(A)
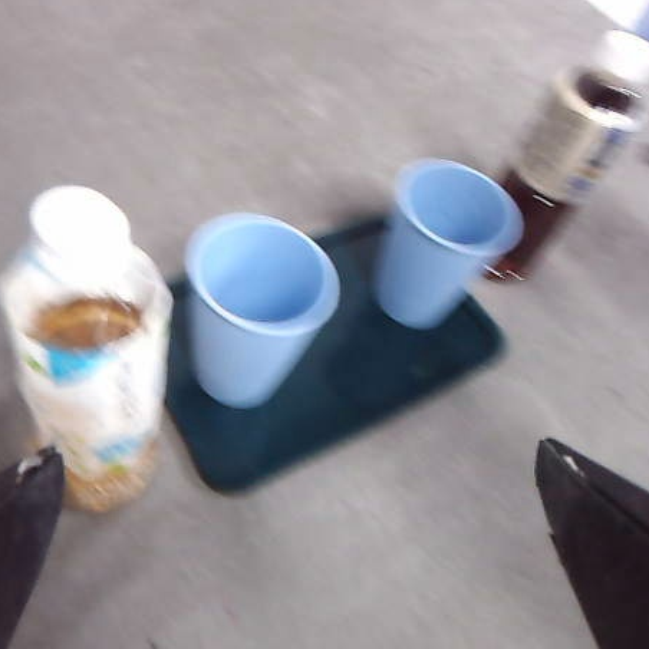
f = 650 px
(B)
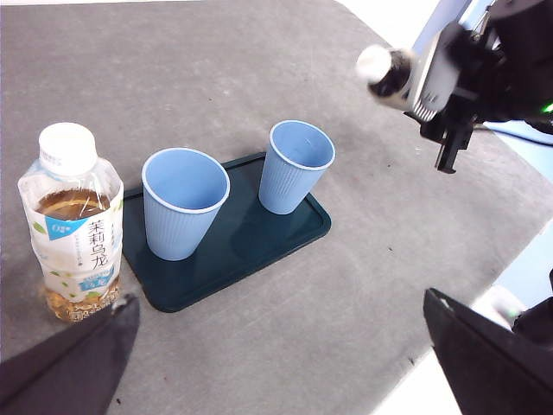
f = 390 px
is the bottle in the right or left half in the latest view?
left
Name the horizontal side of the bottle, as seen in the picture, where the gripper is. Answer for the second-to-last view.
right
